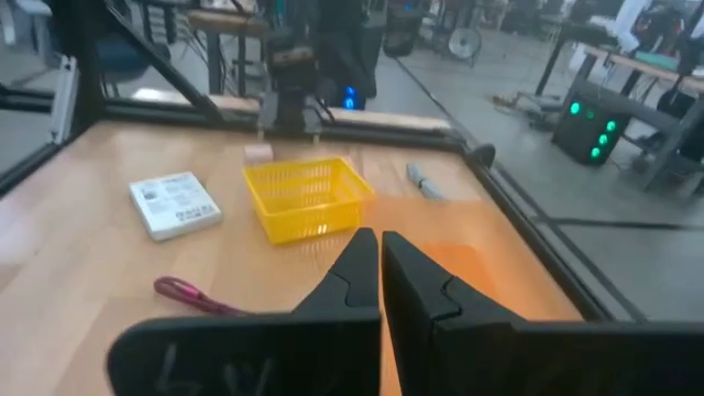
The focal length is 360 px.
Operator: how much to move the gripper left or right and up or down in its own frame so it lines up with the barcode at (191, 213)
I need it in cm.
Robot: Left by 21.1 centimeters, down by 12.2 centimeters.
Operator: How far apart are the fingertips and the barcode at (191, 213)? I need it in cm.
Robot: 40.0 centimeters.
